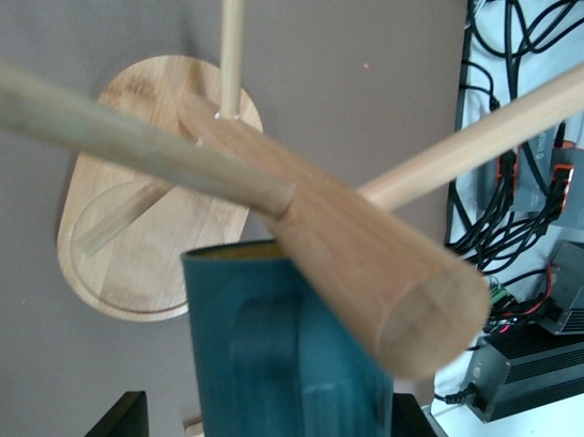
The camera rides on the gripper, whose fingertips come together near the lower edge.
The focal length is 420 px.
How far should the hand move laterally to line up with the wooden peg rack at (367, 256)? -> Right: 2.4 centimetres.
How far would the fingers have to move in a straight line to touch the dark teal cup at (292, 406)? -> 5.5 centimetres.
